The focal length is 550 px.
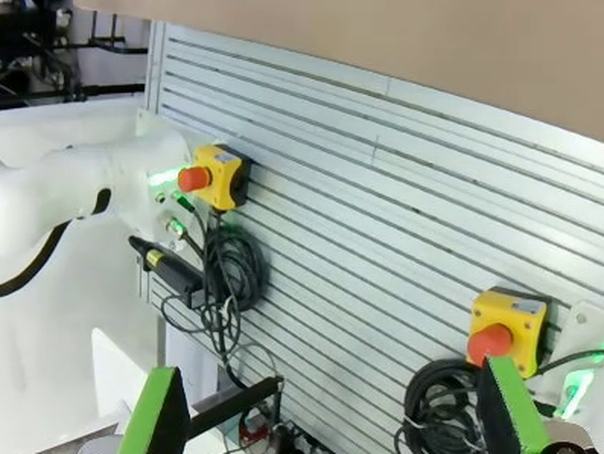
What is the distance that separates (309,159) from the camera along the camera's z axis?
0.760m

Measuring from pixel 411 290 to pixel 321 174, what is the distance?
0.651ft

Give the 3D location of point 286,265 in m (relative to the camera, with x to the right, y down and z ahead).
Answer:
(-0.023, 0.059, 0.837)

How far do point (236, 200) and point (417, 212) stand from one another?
1.013 ft

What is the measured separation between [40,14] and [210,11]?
2681 millimetres

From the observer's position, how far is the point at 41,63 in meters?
3.072

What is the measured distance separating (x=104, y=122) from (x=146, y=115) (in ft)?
0.975

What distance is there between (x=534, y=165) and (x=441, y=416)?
33.4 cm

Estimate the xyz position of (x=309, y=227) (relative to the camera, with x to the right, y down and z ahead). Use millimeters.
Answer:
(11, 1, 788)

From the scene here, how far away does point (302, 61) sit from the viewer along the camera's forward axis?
0.733 meters

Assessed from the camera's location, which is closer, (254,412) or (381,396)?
(381,396)

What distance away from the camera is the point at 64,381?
2.139 m

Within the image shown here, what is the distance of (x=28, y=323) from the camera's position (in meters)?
1.928

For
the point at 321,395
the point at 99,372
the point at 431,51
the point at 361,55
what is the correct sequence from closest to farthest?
the point at 431,51
the point at 361,55
the point at 321,395
the point at 99,372

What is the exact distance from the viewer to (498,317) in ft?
1.799

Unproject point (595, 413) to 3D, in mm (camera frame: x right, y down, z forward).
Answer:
(278, 180, 455)

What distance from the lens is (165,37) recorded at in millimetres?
933

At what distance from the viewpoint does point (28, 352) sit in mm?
1971

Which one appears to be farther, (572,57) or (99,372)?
(99,372)

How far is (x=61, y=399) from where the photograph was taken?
2.163m

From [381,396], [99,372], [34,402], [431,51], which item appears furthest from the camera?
[34,402]

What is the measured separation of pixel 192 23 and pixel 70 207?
0.340 m

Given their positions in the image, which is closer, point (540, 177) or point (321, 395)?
point (540, 177)
